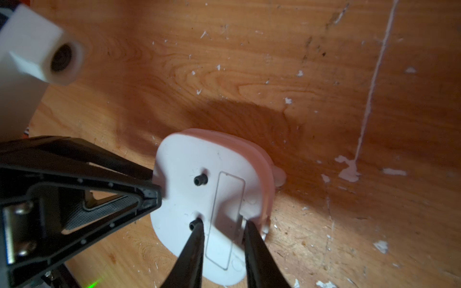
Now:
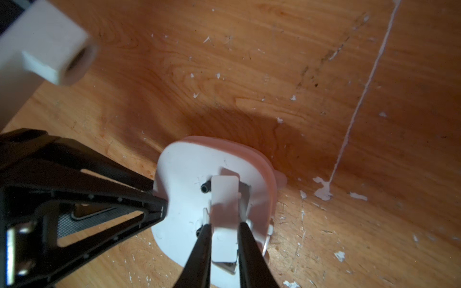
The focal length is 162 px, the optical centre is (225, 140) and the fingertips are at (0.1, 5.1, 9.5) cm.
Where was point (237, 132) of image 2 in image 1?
[244, 121]
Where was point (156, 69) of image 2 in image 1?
[160, 73]
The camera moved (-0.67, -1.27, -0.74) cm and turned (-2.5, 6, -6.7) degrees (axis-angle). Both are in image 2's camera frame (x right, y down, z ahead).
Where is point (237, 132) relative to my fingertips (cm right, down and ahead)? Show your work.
Same point in image 1: (244, 121)
Lens distortion: small
Without the rotation = (244, 121) rotated by (2.5, -6, 6.7) degrees = (230, 115)
Parallax in y = 115 - 132 = -17 px
Pixels from centre = 115 - 140 = -25 px
Depth = (focal length * move down - pixels from centre * move ahead) / parallax = (162 * (-1.27) - (-25) * (-0.74)) / (-17) = (-205.74 - 18.5) / (-17) = -224.24 / (-17) = 13.2 cm
Right of the camera = (x - centre x) * depth / focal length = (237 - 225) * 13.2 / 162 = 1.0 cm
Down from the camera = (y - centre y) * depth / focal length = (132 - 140) * 13.2 / 162 = -0.7 cm
From the fingertips = (right, down, depth) - fingertips = (1.0, -0.7, 13.2) - (0.1, 5.1, 9.5) = (0.9, -5.8, 3.7) cm
Between the fingers? no
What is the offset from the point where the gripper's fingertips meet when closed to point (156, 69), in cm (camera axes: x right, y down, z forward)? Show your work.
Same point in image 1: (160, 73)
Lens distortion: small
Without the rotation = (160, 73) rotated by (2.5, -6, 6.7) degrees = (147, 52)
Parallax in y = 52 - 69 = -17 px
Pixels from centre = 52 - 140 = -88 px
Depth = (focal length * move down - pixels from centre * move ahead) / parallax = (162 * (-1.27) - (-88) * (-0.74)) / (-17) = (-205.74 - 65.12) / (-17) = -270.86 / (-17) = 15.9 cm
Right of the camera ~ -6.8 cm
Down from the camera ~ -6.6 cm
From the fingertips = (right, down, depth) - fingertips = (-6.8, -6.6, 15.9) - (0.1, 5.1, 9.5) = (-6.9, -11.7, 6.4) cm
Between the fingers? no
